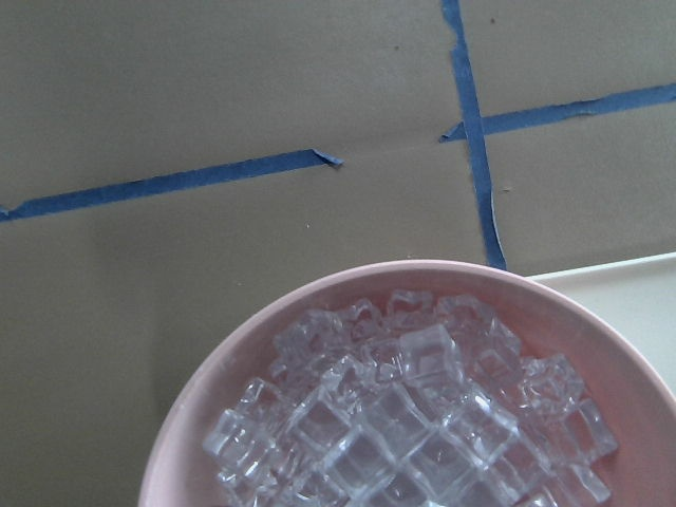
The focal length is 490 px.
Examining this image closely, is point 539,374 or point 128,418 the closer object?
point 539,374

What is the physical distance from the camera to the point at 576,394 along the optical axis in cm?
20.7

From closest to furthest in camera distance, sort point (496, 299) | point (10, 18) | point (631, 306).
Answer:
point (496, 299) → point (631, 306) → point (10, 18)

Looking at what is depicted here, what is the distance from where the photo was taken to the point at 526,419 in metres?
0.207

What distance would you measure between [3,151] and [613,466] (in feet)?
1.163

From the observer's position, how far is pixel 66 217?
281 mm

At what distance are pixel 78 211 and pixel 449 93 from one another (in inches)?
8.74

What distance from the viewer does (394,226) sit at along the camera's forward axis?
10.81 inches

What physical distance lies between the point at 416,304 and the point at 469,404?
0.153ft

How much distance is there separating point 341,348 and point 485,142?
0.474 feet

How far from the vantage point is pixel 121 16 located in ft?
0.928

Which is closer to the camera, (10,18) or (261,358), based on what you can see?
(261,358)

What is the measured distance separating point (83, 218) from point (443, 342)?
8.35 inches

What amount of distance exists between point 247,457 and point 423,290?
4.15 inches

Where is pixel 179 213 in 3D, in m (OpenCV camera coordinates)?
(-0.091, -0.022, 0.279)

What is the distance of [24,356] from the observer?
280 millimetres

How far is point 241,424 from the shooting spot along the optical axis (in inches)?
8.43

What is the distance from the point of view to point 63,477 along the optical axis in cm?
27.7

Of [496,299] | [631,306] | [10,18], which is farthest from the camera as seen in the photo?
[10,18]

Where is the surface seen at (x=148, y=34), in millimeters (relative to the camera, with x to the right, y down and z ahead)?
(-110, -126, 282)

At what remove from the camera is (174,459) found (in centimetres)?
18.4

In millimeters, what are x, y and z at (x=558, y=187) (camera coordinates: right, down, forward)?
(122, -36, 272)

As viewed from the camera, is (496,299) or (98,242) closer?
(496,299)
